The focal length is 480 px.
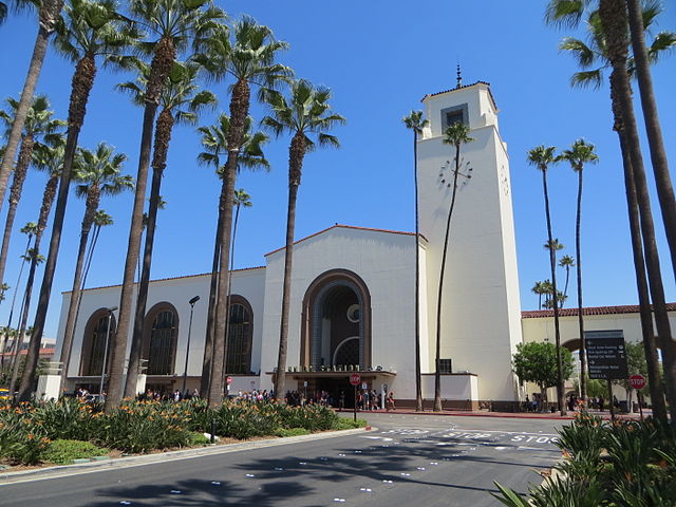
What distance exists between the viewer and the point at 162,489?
27.6 feet

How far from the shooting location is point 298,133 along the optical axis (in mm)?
23828

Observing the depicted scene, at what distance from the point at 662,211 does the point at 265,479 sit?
9.79 m

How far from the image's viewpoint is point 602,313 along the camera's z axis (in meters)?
38.8

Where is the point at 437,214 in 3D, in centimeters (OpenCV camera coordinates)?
(847, -327, 4100)

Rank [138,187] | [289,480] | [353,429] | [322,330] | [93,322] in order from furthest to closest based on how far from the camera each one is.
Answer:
[93,322]
[322,330]
[353,429]
[138,187]
[289,480]

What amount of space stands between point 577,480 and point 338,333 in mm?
34920

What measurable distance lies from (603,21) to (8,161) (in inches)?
640

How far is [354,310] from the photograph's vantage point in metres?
42.3

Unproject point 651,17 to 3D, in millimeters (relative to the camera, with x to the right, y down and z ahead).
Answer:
(9159, -6904, 14125)

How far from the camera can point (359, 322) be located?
3966 centimetres

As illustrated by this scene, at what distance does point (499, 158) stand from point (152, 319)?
3669 cm

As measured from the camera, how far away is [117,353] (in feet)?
50.1

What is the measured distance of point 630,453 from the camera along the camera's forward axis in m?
7.96

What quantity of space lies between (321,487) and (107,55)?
18.4 m

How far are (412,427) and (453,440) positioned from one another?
18.9 ft

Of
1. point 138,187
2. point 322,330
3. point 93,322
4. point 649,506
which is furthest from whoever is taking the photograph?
point 93,322

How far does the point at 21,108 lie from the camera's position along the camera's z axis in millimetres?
13461

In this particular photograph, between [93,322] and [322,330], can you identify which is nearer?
[322,330]

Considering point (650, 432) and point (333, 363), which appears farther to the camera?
point (333, 363)

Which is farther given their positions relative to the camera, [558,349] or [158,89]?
[558,349]

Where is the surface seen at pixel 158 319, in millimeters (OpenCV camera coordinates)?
(-18268, 6736, 49281)

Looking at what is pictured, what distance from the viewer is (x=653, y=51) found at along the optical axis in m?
15.6
